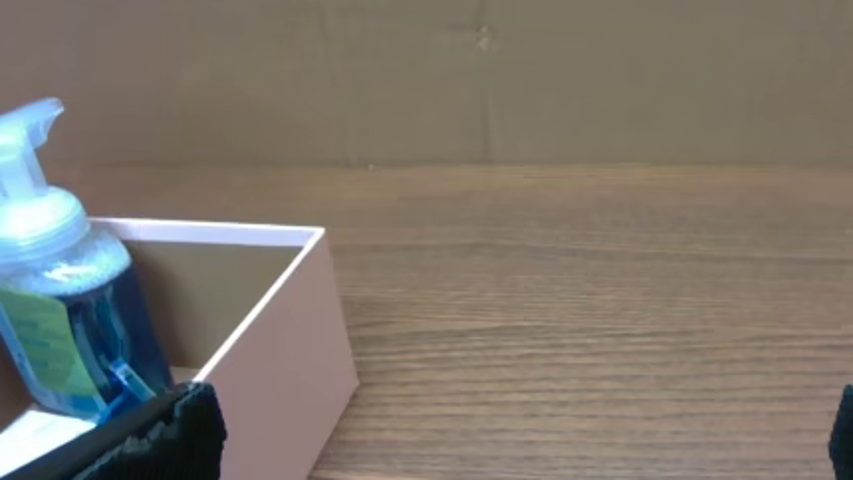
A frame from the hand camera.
Query: Does the bottle appear on the right-hand side relative to the gripper?
A) Yes
B) No
Result: B)
Query: From the tips of the fingers, how far forward along the approach axis is the bottle?
A) 18.1 cm
B) 31.3 cm
Result: A)
